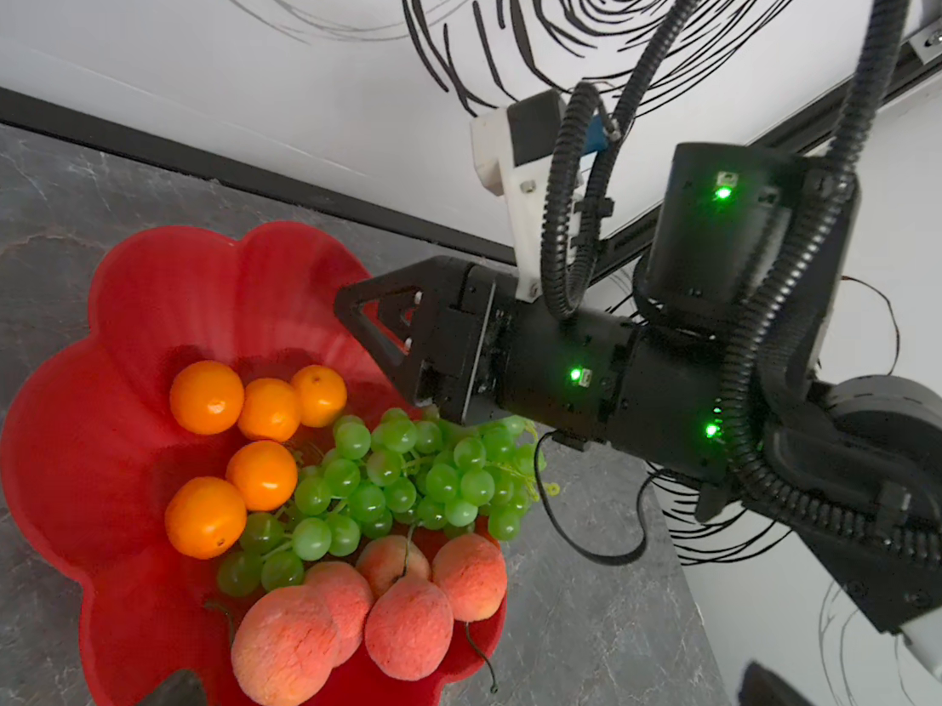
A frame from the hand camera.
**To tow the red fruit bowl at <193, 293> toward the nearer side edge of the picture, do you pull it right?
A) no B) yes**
A

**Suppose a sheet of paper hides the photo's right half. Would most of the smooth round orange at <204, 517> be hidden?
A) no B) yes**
A

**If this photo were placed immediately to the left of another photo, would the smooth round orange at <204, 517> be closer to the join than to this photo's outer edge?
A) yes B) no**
B

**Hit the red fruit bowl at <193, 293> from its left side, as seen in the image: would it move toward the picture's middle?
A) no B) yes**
B

